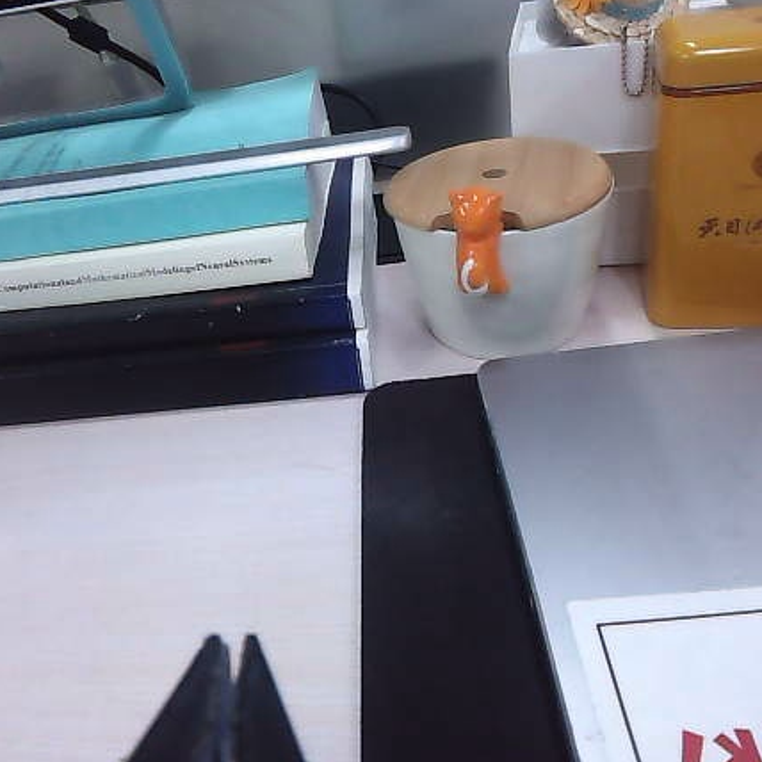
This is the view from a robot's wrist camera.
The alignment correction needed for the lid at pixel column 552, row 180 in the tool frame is 10.9 cm right and 5.0 cm down.
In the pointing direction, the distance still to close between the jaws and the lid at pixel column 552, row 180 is 28.6 cm.
